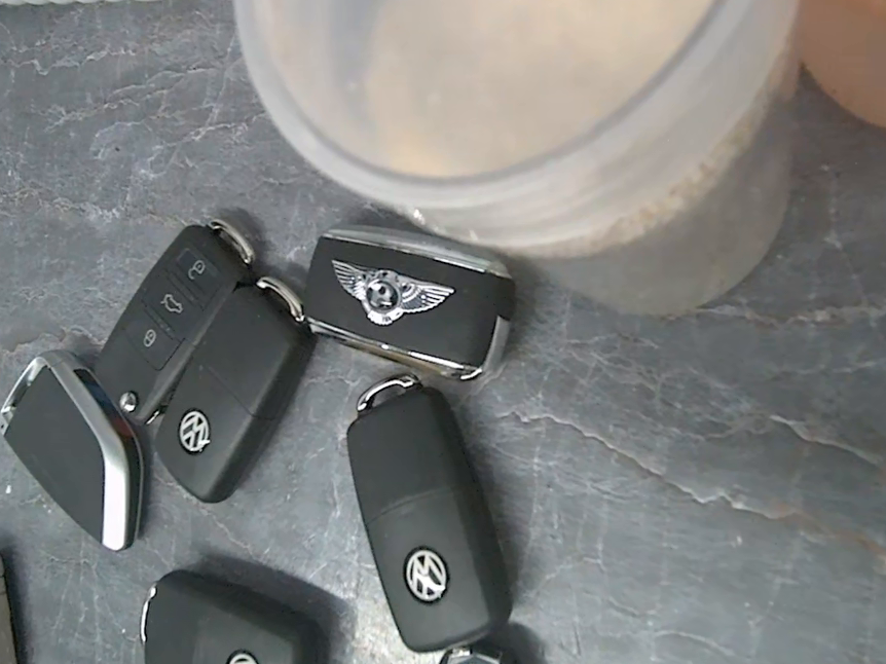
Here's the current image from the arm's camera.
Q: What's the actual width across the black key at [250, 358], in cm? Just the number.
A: 3.5
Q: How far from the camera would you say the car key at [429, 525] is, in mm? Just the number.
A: 184
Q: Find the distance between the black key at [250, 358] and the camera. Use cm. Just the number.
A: 21.7
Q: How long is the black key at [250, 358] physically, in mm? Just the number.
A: 68
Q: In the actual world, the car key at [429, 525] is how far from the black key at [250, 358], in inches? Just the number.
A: 3.0
